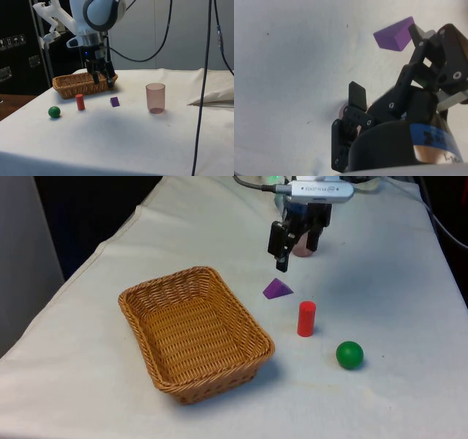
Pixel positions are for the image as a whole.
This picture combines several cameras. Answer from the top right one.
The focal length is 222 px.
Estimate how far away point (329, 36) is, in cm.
32.8
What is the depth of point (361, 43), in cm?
33.9
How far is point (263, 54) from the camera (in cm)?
34.7
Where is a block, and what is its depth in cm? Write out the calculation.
Location: (395, 35)
Endpoints: (392, 24), (403, 49)
Apparent span = √((403 - 392)² + (49 - 24)²) = 27 px
Actual span ≈ 3.8 cm
Distance from the camera = focal length · actual span / apparent span = 222 · 3.8 / 27 = 31.2 cm
